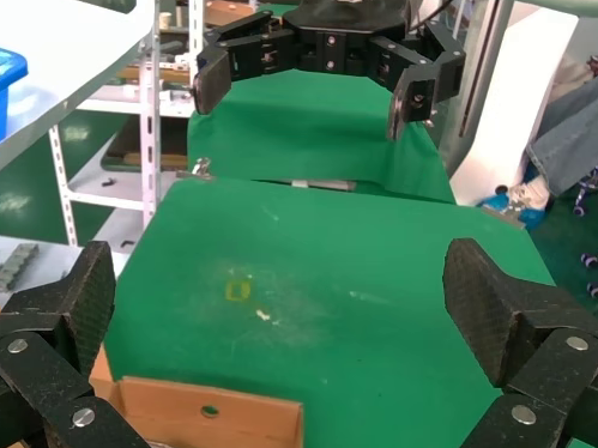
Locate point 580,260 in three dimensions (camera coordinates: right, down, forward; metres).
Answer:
(1.139, 0.149, 2.257)

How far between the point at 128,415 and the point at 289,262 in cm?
31.3

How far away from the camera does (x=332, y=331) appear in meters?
0.64

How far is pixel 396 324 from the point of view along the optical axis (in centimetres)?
66.3

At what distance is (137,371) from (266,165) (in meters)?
0.86

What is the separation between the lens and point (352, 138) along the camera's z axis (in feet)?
4.32

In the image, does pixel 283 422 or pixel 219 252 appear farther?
pixel 219 252

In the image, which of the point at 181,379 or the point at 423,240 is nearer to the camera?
the point at 181,379

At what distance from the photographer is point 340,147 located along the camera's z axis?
133.2 cm

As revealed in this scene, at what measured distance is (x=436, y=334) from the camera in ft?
2.15

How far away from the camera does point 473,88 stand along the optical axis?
1.80 m

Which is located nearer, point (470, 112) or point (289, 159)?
point (289, 159)

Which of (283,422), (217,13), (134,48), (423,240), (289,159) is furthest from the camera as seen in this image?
(217,13)

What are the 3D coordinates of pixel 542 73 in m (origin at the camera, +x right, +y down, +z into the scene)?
(0.752, -0.471, 1.710)

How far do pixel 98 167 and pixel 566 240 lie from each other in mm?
1954

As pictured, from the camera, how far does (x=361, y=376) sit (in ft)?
1.93

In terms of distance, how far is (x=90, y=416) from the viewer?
3.30 inches

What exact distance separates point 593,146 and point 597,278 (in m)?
0.64

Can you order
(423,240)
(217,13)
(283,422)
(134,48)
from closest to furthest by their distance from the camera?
(283,422), (134,48), (423,240), (217,13)

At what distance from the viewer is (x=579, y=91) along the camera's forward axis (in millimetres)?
1877

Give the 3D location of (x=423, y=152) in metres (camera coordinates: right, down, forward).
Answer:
(0.297, -0.174, 1.303)

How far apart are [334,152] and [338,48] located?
3.370 ft

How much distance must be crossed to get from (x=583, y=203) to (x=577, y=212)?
84mm
